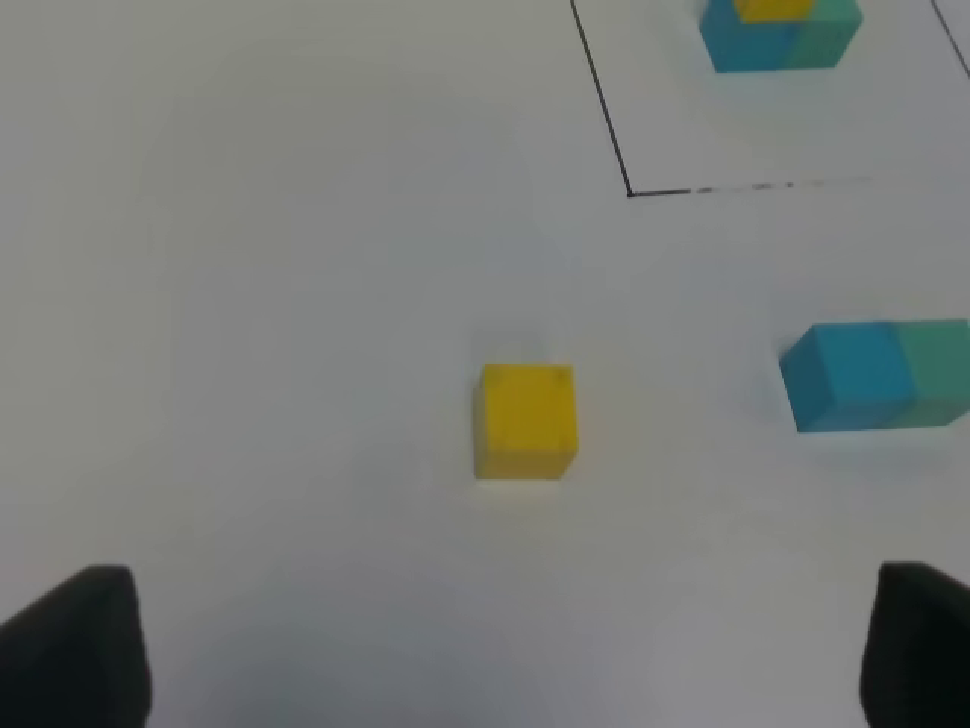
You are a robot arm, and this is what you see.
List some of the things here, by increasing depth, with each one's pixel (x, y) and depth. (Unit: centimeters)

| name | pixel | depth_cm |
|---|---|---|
| yellow cube | [525, 416] | 39.4 |
| blue cube | [847, 376] | 42.7 |
| teal green cube | [937, 352] | 43.7 |
| blue cube | [734, 46] | 54.1 |
| teal green cube | [822, 40] | 54.2 |

